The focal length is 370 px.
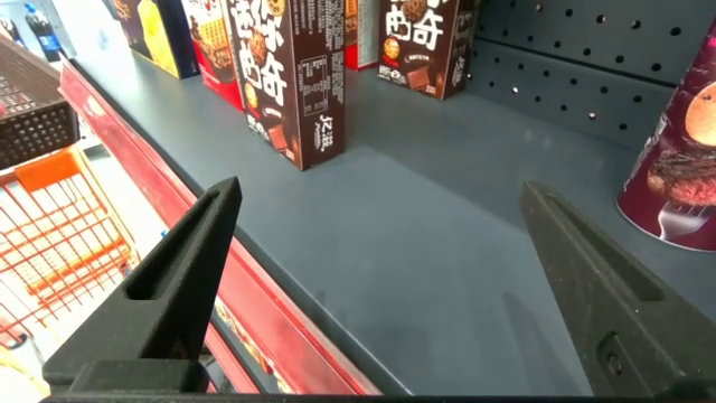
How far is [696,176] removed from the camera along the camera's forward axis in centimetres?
21.3

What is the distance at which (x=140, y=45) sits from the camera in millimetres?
456

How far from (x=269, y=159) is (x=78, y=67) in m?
0.333

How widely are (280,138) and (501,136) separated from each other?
0.195 metres

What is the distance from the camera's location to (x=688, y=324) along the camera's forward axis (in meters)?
0.072

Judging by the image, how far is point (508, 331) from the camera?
7.53 inches

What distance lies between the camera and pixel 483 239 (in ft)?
0.779

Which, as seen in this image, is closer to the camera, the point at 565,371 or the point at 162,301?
the point at 162,301

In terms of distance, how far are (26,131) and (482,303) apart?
60.8cm

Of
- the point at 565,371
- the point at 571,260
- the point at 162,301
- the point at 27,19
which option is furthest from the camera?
the point at 27,19

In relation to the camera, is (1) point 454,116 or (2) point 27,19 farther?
(2) point 27,19

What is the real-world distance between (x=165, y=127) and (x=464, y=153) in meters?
0.268

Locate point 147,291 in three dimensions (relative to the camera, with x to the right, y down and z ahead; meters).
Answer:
(-0.047, 0.021, 0.082)

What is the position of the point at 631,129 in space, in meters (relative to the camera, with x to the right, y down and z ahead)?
(0.234, -0.060, 0.309)

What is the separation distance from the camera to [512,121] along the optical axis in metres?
0.350

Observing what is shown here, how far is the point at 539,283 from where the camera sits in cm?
21.3

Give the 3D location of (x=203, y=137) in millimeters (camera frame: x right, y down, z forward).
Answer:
(-133, -55, 322)

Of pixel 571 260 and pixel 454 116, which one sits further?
pixel 454 116

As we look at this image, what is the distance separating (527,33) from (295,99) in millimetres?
230

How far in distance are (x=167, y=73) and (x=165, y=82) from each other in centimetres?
2.7

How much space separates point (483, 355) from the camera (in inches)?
7.13

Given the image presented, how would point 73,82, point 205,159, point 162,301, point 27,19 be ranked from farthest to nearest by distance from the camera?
point 27,19
point 73,82
point 205,159
point 162,301

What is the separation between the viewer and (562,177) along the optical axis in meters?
0.287
